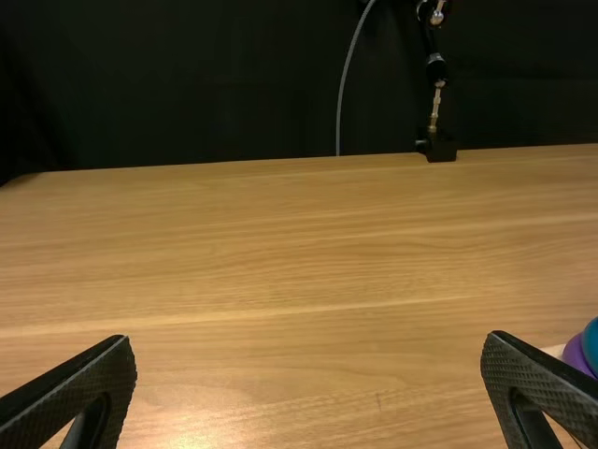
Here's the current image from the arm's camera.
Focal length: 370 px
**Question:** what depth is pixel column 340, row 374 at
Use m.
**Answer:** Depth: 0.257 m.

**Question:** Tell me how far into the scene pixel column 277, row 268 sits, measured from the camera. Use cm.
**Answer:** I'd estimate 36.0 cm.

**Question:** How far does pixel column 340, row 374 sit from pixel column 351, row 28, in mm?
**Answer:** Around 549 mm, point to point.

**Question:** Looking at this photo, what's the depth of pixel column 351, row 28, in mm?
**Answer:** 598 mm.

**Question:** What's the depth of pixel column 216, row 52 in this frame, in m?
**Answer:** 0.603 m from the camera.

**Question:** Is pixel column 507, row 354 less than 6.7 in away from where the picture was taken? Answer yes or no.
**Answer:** yes

